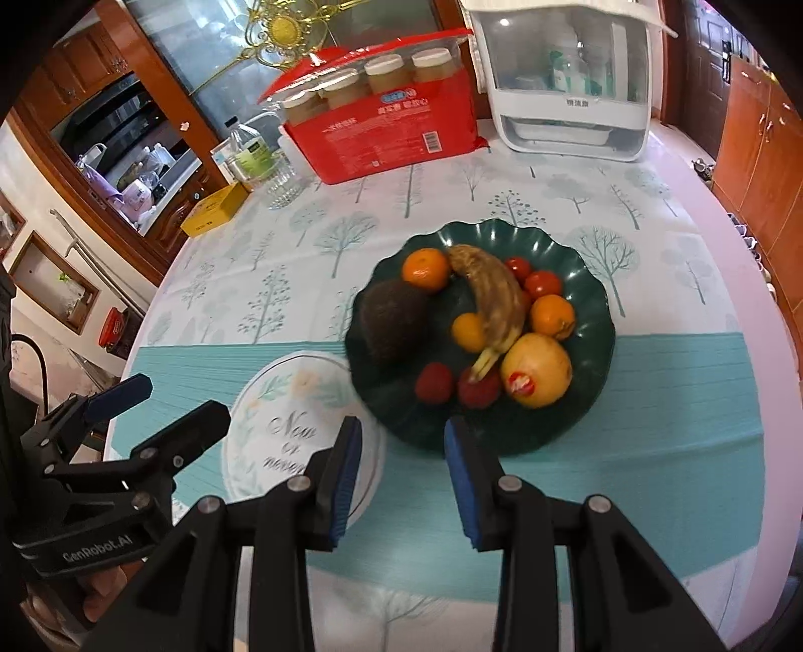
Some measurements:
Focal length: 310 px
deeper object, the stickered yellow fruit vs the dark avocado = dark avocado
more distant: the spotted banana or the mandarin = mandarin
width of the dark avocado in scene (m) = 0.056
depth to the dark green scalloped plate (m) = 0.234
